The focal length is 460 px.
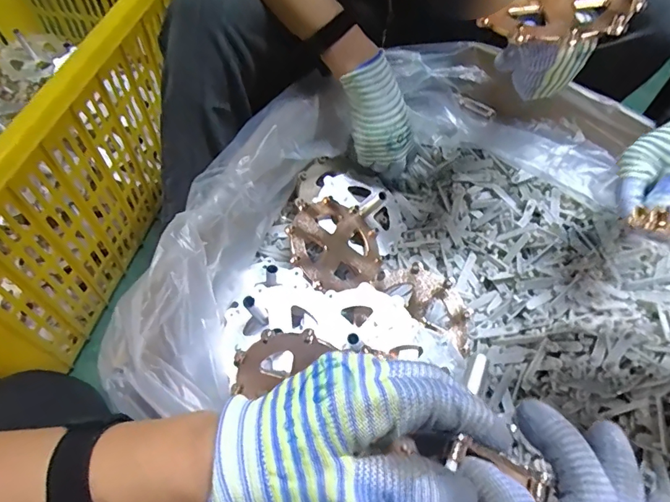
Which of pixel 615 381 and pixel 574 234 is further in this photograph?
pixel 574 234

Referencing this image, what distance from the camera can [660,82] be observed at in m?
0.655

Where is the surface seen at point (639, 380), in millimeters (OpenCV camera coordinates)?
(312, 133, 476)

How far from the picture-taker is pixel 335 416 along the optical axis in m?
0.193

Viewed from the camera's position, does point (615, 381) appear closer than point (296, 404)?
No

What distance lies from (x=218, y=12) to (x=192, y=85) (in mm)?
110

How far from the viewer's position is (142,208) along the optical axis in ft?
2.925

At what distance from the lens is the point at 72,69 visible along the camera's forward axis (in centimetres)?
58.2

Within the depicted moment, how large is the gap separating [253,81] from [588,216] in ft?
1.528

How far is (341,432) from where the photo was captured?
0.193m

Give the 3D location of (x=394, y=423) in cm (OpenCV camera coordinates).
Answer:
(2.5, 7.2, 19.4)

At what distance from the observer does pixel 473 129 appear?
0.655 meters

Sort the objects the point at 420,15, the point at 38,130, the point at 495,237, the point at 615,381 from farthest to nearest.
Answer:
the point at 420,15
the point at 495,237
the point at 38,130
the point at 615,381

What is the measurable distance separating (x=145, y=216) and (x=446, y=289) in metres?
0.645

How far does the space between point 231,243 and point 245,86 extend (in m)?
0.209

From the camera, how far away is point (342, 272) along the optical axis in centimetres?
62.7

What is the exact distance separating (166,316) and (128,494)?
0.205m

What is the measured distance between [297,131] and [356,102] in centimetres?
8.4

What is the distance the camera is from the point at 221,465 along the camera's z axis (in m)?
0.204

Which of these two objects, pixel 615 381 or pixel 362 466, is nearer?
pixel 362 466

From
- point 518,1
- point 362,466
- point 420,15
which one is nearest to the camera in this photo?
point 362,466

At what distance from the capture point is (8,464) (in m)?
0.235

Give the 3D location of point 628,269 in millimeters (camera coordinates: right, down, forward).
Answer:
(354, 22, 557)
